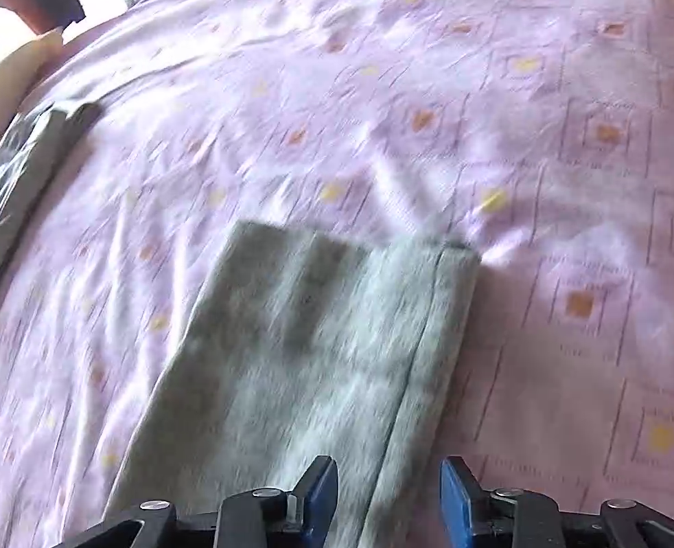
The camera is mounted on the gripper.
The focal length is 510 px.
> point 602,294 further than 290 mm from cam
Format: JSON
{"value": false}
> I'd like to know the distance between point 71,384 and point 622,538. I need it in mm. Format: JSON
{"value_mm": 317}
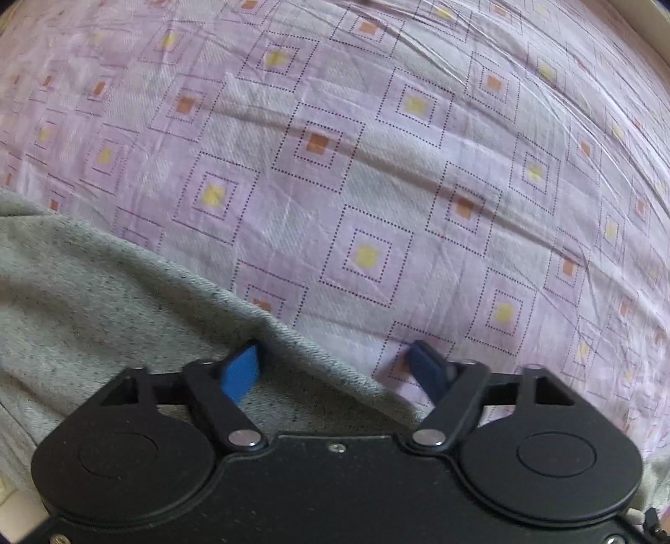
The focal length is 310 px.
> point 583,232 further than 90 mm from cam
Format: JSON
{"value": true}
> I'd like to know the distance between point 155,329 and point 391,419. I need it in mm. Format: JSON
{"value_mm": 140}
